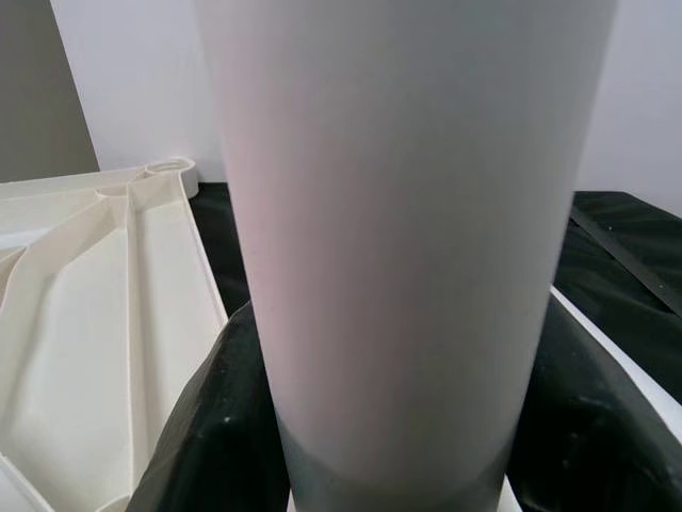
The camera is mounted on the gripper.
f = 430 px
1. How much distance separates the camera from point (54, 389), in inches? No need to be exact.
9 inches
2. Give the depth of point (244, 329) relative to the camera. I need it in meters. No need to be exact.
0.07 meters
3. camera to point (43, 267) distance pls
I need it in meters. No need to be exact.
0.35 meters
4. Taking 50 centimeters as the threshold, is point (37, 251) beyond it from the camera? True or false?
False
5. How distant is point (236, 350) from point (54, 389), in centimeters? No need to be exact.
21 centimeters
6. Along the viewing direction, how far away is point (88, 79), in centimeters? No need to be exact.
47 centimeters
